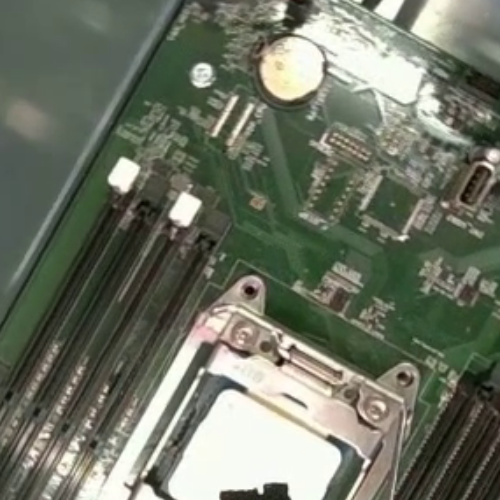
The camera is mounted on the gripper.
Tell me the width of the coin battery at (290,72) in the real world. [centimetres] Looks like 2.1 centimetres.
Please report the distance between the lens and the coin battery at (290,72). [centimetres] Roughly 21.4 centimetres from the viewpoint.
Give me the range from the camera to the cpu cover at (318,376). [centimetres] Around 21.4 centimetres.
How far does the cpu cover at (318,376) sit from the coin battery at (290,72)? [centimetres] It comes to 9.4 centimetres.
